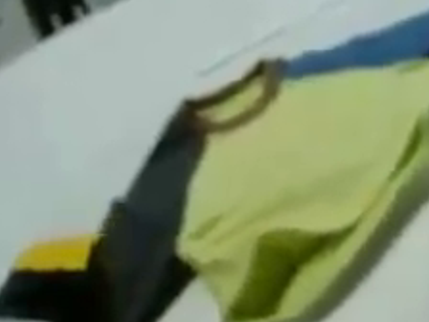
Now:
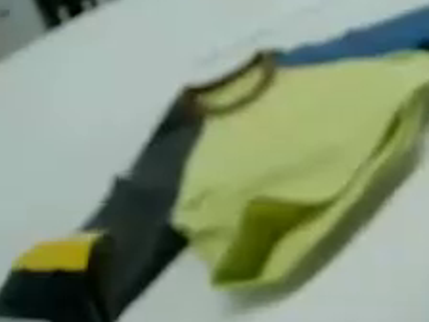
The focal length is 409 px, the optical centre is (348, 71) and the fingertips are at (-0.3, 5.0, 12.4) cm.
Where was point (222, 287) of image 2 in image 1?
out of view
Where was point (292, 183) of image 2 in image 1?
[305, 209]
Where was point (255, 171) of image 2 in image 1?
[264, 195]
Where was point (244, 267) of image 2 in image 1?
[257, 303]
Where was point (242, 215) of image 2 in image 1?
[253, 248]
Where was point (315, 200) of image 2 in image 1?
[331, 229]
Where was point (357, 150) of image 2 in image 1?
[374, 170]
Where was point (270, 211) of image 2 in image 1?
[284, 244]
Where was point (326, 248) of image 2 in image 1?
[345, 280]
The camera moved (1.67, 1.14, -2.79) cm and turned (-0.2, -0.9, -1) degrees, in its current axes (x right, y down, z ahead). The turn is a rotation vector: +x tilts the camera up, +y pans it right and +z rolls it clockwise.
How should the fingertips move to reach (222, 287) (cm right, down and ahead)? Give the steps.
Match in image 1: out of view, so can't triangulate
Depth ≈ 25.6 cm
Right of the camera ≈ -9.2 cm
Down from the camera ≈ 15.7 cm
Offset = (right, down, depth) − fingertips = (-9.2, 15.7, 25.6) − (-0.3, 5.0, 12.4) = (-8.9, 10.7, 13.2) cm
Between the fingers? no
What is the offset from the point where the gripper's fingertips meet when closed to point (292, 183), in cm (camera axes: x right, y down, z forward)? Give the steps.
Match in image 1: (305, 209)
Lens distortion: too large to triangulate
Depth ≈ 35.0 cm
Right of the camera ≈ -5.0 cm
Down from the camera ≈ 9.9 cm
Offset = (right, down, depth) − fingertips = (-5.0, 9.9, 35.0) − (-0.3, 5.0, 12.4) = (-4.7, 4.9, 22.6) cm
Between the fingers? no
